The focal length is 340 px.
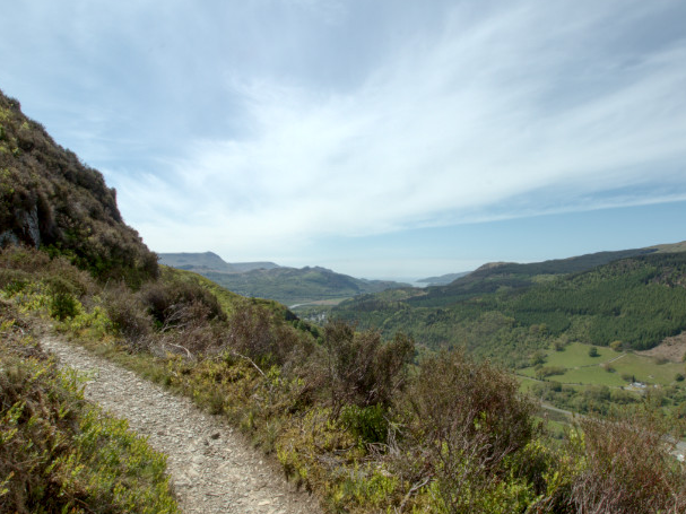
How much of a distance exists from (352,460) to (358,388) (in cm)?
195

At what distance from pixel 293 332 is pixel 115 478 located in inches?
295

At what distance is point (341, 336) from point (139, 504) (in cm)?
488

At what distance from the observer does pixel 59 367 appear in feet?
26.6

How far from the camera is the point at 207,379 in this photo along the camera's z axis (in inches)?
345

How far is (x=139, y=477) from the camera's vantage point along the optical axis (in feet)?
15.9

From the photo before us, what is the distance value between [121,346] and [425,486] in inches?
348

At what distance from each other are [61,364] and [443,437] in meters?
8.31

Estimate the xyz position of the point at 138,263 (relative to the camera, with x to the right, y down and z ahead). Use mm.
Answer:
(-12070, 410, 22398)

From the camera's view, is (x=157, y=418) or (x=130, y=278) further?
(x=130, y=278)

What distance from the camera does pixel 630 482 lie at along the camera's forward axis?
153 inches

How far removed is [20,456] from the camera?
3731 millimetres

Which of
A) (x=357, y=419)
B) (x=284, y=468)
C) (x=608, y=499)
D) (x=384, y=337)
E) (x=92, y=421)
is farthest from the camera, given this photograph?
(x=384, y=337)

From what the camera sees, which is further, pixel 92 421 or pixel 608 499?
pixel 92 421

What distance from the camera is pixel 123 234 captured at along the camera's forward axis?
77.5 feet

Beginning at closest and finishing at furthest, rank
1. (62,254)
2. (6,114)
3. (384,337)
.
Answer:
(384,337) < (62,254) < (6,114)

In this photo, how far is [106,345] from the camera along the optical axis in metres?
9.89

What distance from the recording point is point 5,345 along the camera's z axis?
4.90 meters

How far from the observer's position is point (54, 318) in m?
11.1

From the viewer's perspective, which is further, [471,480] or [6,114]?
[6,114]

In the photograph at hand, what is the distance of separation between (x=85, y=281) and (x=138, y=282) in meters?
6.69

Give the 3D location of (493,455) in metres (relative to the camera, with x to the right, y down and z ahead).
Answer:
(2.14, 2.78, 4.57)

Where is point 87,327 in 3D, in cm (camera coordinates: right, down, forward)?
(-725, 203, 1095)
